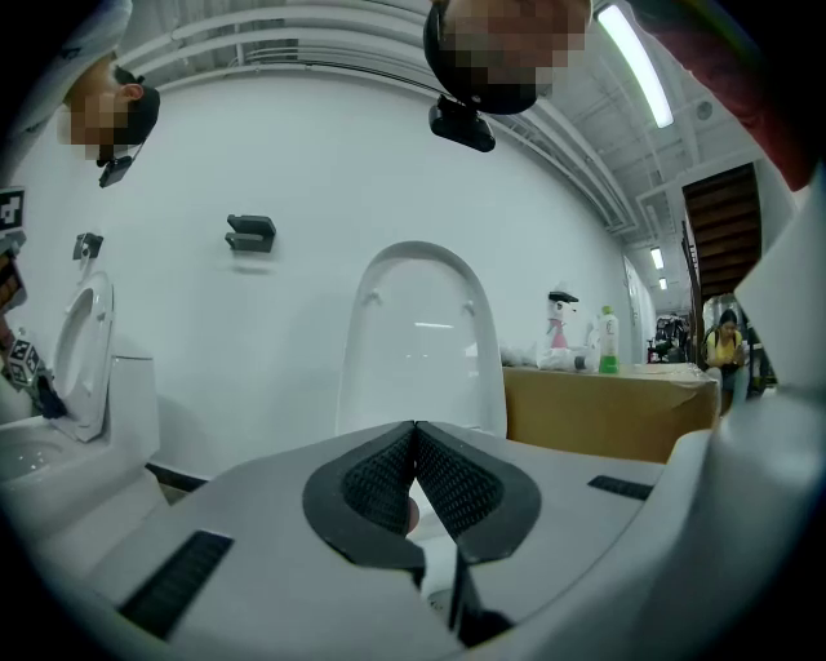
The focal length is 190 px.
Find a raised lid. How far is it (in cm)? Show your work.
Location: (420, 336)
Opposite edges: (347, 336), (496, 338)
Size in the image = √((496 − 347)² + (338 − 336)²) = 149 px
Physical size ≈ 38.4 cm
Distance = focal length × physical size / size in the image = 190 × 38.4 / 149 = 49.0 cm
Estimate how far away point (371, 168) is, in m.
0.825
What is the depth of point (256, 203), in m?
0.617
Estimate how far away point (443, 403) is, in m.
0.461
